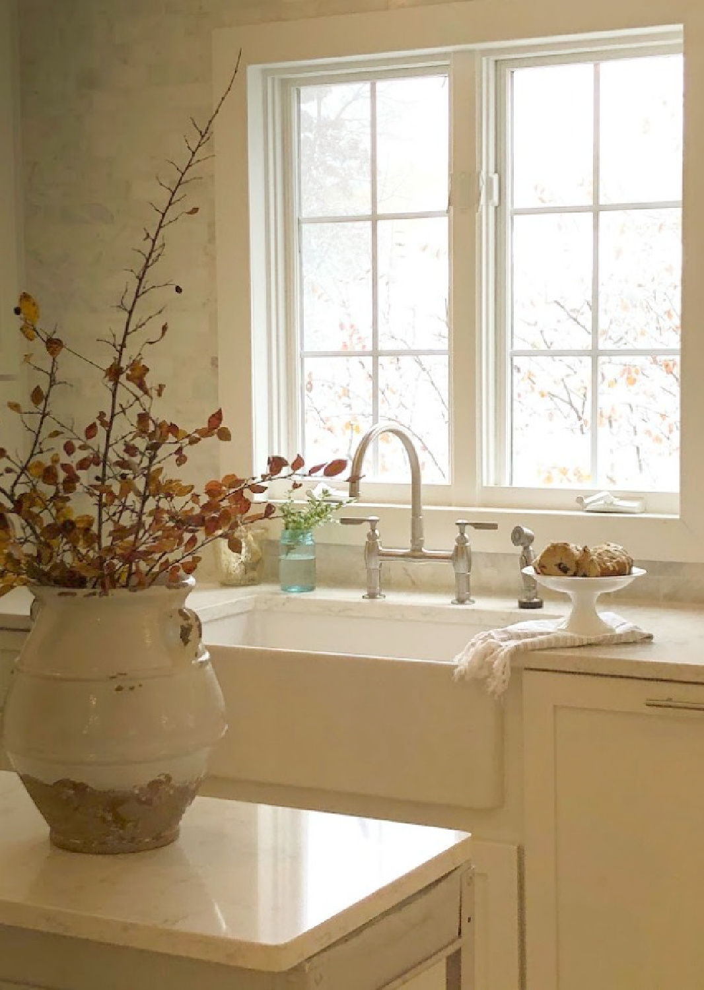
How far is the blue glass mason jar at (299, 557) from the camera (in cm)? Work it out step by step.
Edge pixels: (297, 530), (297, 593)
True size ≈ 15.4 cm
Size in the image = 593 - 530 = 63 px
Focal length ≈ 1430 px
Distance = focal length · true size / size in the image = 1430 · 15.4 / 63 = 349.6 cm
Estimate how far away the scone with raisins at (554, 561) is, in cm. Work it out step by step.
Edge pixels: (534, 561), (579, 560)
True size ≈ 8.5 cm
Size in the image = √((579 - 534)² + (561 - 560)²) = 45 px
Distance = focal length · true size / size in the image = 1430 · 8.5 / 45 = 270.1 cm
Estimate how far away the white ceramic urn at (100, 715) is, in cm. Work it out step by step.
Edge pixels: (114, 589), (114, 854)
True size ≈ 27.1 cm
Size in the image = 854 - 589 = 265 px
Distance = focal length · true size / size in the image = 1430 · 27.1 / 265 = 146.2 cm
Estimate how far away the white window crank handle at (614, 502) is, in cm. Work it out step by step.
Edge pixels: (576, 501), (644, 503)
True size ≈ 15.8 cm
Size in the image = √((644 - 576)² + (503 - 501)²) = 68 px
Distance = focal length · true size / size in the image = 1430 · 15.8 / 68 = 332.3 cm
